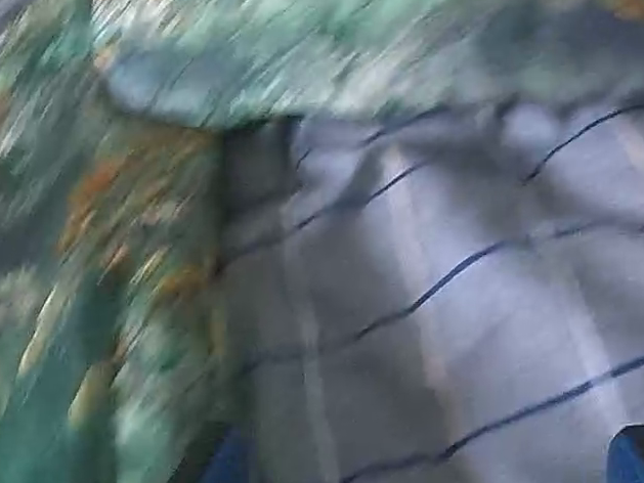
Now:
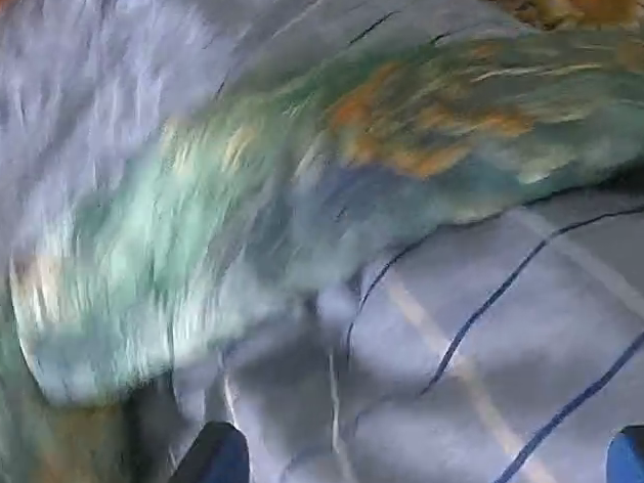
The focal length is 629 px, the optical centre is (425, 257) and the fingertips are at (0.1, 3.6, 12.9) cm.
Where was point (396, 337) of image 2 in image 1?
[615, 174]
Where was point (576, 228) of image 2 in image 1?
out of view
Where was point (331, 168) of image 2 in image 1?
[592, 5]
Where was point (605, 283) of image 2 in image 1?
out of view
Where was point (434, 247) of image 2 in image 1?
out of view
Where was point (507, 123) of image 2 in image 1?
out of view
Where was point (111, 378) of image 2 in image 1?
[228, 101]
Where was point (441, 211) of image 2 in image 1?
out of view
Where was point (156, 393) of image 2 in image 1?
[261, 142]
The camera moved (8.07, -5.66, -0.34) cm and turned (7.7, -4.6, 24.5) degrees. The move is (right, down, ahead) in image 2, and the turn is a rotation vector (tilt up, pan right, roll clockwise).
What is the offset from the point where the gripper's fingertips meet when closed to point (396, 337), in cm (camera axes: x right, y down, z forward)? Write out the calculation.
In image 1: (615, 174)
Lens distortion: small
Without the rotation = (615, 174) rotated by (-7.7, 4.6, -24.5) degrees = (632, 173)
Parallax in x = 632 − 396 = 236 px
Pixels from centre = 632 − 425 = 207 px
Depth = (focal length × move right − pixels from centre × move ahead) ÷ parallax = (629 × 8.07 − 207 × (-0.34)) ÷ 236 = (5076.03 − (-70.38)) ÷ 236 = 5146.41 ÷ 236 = 21.8 cm
Right of the camera = (x − centre x) × depth ÷ focal length = (396 − 425) × 21.8 ÷ 629 = -1.0 cm
Down from the camera = (y − centre y) × depth ÷ focal length = (337 − 257) × 21.8 ÷ 629 = 2.8 cm
From the fingertips = (right, down, depth) − fingertips = (-1.0, 2.8, 21.8) − (0.1, 3.6, 12.9) = (-1.1, -0.8, 8.9) cm
If I closed now, would that point be between the fingertips? no
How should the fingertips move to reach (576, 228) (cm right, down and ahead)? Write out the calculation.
In image 1: out of view, so can't triangulate
Depth ≈ 18.4 cm
Right of the camera = (x − centre x) × depth ÷ focal length = (576 − 425) × 18.4 ÷ 629 = 4.4 cm
Down from the camera = (y − centre y) × depth ÷ focal length = (228 − 257) × 18.4 ÷ 629 = -0.8 cm
From the fingertips = (right, down, depth) − fingertips = (4.4, -0.8, 18.4) − (0.1, 3.6, 12.9) = (4.3, -4.4, 5.5) cm
If I closed now, would that point be between the fingertips? no
